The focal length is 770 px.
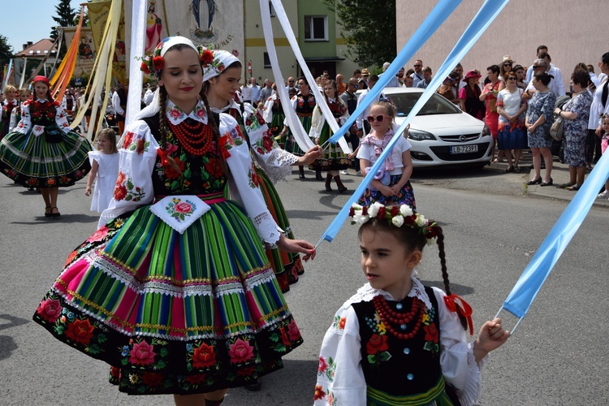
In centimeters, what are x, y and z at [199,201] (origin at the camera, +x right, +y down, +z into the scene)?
(-50, -1, 361)

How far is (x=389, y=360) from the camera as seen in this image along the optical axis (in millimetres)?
2773

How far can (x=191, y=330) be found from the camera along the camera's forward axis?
11.2 ft

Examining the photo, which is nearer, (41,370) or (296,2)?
(41,370)

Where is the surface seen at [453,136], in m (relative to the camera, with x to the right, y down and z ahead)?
(2.74, -1.23, 14.12)

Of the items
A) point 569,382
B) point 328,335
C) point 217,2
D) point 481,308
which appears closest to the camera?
point 328,335

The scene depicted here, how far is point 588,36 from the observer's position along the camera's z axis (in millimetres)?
16656

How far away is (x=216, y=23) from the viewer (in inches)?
335

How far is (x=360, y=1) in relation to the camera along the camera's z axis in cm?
4003

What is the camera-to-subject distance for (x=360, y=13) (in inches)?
1587

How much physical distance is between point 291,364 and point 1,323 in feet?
8.12

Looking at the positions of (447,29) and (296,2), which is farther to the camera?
(296,2)

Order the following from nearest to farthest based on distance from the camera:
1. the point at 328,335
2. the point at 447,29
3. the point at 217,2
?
the point at 328,335 → the point at 217,2 → the point at 447,29

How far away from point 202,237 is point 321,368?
39.5 inches

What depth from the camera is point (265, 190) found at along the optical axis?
510 centimetres

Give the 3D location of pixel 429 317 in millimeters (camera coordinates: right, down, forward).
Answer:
(465, 425, 2859)

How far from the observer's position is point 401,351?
2.79 meters

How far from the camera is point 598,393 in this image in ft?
13.9

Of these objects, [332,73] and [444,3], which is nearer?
[444,3]

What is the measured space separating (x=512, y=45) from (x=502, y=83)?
221 inches

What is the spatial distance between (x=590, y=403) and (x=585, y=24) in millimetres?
14280

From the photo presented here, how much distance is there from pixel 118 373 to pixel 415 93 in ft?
42.7

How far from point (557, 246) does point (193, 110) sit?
199 cm
